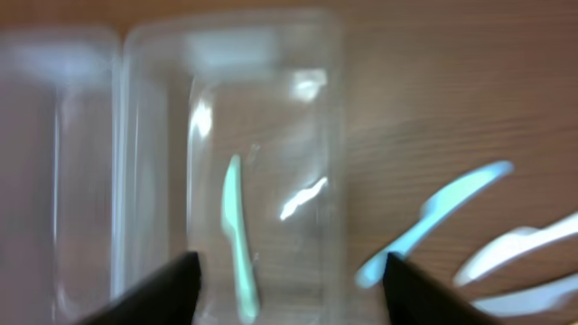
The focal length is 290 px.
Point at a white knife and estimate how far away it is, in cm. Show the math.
Pixel: (518, 242)
Edges: (508, 232), (519, 256)
Size in the image = sqrt((519 - 508)**2 + (256 - 232)**2) = 26 px
True size ~ 2.6 cm
Distance from the camera = focal length * true size / size in the image = 290 * 2.6 / 26 = 29.0 cm
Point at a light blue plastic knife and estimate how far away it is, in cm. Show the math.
Pixel: (450, 198)
Edges: (356, 279), (498, 161)
Size in the image = sqrt((498 - 356)**2 + (279 - 161)**2) = 185 px
True size ~ 19.4 cm
Distance from the camera = focal length * true size / size in the image = 290 * 19.4 / 185 = 30.4 cm
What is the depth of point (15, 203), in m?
0.410
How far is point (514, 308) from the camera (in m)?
0.288
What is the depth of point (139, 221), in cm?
37.2
